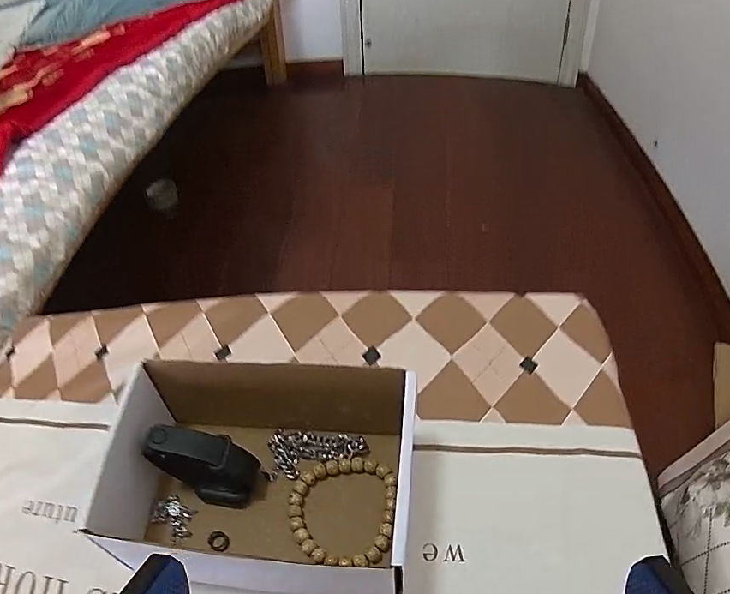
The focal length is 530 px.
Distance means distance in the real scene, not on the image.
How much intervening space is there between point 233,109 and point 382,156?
2.360 feet

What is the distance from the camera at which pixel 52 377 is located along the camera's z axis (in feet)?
1.366

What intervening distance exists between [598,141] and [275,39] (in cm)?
125.4

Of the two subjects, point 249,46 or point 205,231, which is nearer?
point 205,231

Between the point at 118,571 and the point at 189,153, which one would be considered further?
the point at 189,153

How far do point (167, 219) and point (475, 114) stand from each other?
1.061 metres

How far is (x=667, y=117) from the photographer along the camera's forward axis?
1.265m

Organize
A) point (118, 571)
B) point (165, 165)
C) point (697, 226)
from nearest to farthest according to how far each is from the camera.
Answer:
1. point (118, 571)
2. point (697, 226)
3. point (165, 165)

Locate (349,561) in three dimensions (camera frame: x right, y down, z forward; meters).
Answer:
(-0.011, 0.155, 0.286)

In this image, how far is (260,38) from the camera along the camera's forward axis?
189.3cm

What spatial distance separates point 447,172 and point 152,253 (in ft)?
2.668

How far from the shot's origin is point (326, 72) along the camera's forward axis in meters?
2.072

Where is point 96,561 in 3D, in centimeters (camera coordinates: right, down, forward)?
(-18.9, 16.8, 29.4)

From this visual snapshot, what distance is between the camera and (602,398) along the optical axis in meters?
0.366

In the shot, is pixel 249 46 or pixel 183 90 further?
pixel 249 46

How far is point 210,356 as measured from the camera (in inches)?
16.43

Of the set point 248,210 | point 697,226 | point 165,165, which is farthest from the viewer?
point 165,165

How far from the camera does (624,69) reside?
1547 millimetres

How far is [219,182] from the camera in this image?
148.9cm

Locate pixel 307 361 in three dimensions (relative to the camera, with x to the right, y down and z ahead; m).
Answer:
(-0.045, 0.049, 0.409)

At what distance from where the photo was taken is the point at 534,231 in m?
1.251

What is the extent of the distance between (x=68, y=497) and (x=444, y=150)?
1.430 metres

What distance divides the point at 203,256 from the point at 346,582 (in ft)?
3.594
